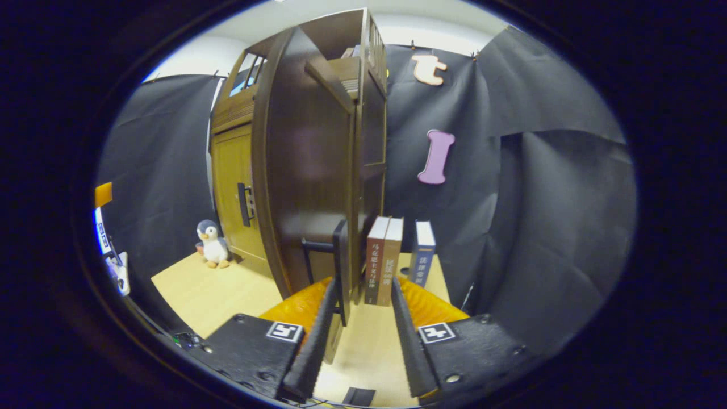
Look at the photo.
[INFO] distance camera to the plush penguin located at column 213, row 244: 558 millimeters
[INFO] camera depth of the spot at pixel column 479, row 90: 648 millimeters
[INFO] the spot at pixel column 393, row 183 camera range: 881 millimeters
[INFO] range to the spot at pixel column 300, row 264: 142 millimeters
